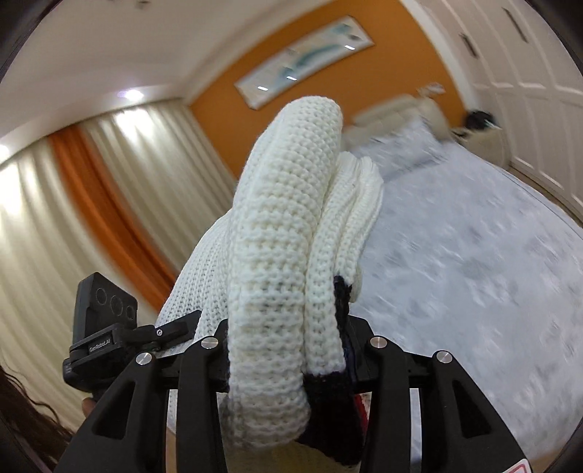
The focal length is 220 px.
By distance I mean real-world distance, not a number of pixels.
distance the point at (253, 86) to the point at (377, 162)	1.63 metres
distance the point at (192, 199) to the point at (265, 336)	2.29 metres
distance the point at (160, 90) to the point at (234, 170)	1.41 metres
depth to the point at (265, 336)	0.08 metres
